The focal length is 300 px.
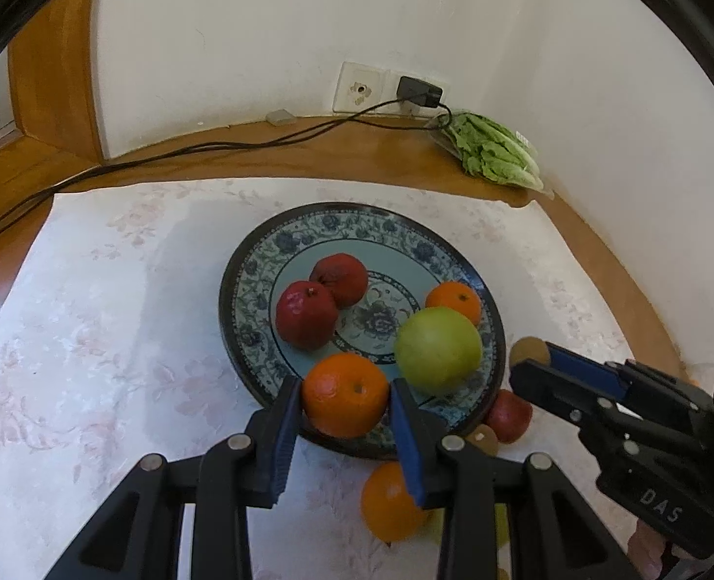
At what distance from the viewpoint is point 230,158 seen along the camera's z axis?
10.91 inches

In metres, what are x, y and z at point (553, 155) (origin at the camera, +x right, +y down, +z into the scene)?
(0.442, -0.307, 0.514)

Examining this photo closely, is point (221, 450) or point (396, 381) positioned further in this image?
point (396, 381)

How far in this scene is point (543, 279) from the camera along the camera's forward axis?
0.890 feet

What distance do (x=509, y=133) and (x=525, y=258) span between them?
29.1 cm

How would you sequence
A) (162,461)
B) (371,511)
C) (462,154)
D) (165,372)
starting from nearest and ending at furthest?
(162,461), (371,511), (165,372), (462,154)

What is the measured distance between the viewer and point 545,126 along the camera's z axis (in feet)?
1.631

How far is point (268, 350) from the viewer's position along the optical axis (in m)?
0.144

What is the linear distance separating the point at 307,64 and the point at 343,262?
0.344m

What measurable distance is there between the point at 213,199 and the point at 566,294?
0.360 m

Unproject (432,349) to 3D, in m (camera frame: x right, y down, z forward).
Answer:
(0.034, 0.026, 0.128)

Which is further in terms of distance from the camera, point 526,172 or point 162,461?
point 526,172

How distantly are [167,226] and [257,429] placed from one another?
18.1cm

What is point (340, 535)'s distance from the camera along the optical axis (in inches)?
4.02

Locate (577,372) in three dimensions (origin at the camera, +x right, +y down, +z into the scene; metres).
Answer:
(0.116, 0.040, 0.120)

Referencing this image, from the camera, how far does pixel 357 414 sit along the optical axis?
10.3 cm

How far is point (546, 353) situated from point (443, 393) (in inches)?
2.26

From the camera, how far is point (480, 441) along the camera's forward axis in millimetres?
127

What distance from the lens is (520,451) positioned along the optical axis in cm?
15.1

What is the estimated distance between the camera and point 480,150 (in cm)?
40.5

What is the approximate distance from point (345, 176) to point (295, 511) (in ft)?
0.962

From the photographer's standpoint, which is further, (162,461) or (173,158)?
(173,158)

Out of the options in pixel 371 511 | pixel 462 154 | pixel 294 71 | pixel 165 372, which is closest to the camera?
pixel 371 511
